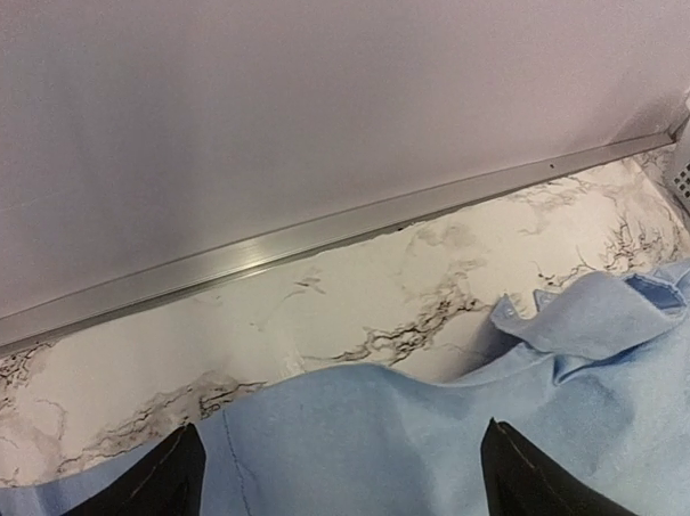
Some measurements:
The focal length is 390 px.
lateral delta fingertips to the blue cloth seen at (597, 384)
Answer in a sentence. To line the gripper up with the blue cloth seen at (597, 384), it needs to move 5.0 inches to the right.
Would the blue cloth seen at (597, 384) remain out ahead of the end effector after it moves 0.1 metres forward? no
